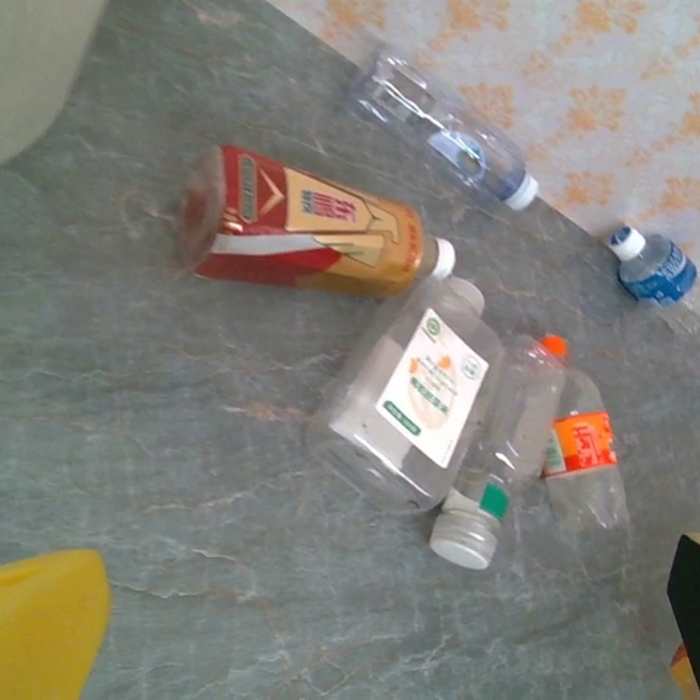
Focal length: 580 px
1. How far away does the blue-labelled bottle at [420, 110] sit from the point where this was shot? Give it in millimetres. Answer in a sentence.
The blue-labelled bottle at [420, 110] appears at a camera distance of 445 millimetres.
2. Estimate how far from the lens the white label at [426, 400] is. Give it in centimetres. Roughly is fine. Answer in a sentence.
From the lens, the white label at [426, 400] is about 35 centimetres away.
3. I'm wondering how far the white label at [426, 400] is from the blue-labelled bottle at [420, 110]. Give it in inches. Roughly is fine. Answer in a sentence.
As the crow flies, the blue-labelled bottle at [420, 110] to the white label at [426, 400] is 9 inches.
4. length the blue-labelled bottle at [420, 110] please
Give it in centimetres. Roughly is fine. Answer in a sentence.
The physical length of the blue-labelled bottle at [420, 110] comes to roughly 18 centimetres.
